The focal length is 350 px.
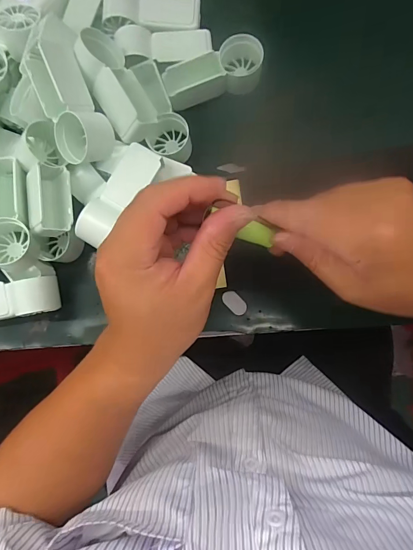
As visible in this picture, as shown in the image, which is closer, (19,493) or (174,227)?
(174,227)

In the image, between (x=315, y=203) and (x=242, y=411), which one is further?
(x=242, y=411)

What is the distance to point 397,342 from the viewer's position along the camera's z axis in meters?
1.040

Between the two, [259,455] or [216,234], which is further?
[259,455]

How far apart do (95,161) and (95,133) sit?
2.3 centimetres

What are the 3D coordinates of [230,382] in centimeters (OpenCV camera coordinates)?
(2.7, 11.7, 38.5)

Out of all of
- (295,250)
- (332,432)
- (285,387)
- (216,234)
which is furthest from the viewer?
(285,387)

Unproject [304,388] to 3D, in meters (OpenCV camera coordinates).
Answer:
(0.104, 0.120, 0.373)

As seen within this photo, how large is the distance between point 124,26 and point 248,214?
0.857ft

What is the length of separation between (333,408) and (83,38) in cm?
40.2

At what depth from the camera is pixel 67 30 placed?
299 mm

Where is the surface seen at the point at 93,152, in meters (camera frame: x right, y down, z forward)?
(-0.100, -0.109, 0.312)

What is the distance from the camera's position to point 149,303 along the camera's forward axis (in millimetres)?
198

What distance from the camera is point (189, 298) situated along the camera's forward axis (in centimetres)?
20.5

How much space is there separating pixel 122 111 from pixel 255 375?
0.969 ft

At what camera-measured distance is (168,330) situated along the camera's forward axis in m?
0.216

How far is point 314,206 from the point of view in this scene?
0.202 metres

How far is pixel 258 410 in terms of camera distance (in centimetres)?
31.7

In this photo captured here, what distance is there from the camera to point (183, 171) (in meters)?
0.318

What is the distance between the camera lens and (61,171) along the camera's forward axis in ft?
0.991

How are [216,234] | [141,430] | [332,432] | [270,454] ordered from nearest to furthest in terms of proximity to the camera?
[216,234] → [270,454] → [332,432] → [141,430]

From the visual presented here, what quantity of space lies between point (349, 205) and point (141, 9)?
0.294m

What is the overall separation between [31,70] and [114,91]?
66 mm
